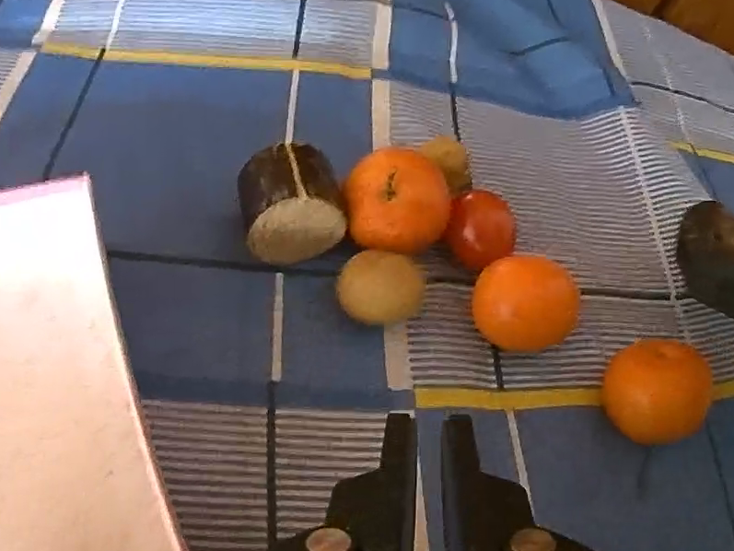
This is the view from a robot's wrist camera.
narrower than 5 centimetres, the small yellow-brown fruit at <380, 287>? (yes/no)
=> Yes.
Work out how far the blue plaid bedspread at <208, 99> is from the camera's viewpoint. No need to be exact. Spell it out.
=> Twenty-two centimetres.
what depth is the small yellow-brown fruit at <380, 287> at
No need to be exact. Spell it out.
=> Eighteen centimetres.
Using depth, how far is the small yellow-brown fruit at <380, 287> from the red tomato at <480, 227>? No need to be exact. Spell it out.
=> Four centimetres.
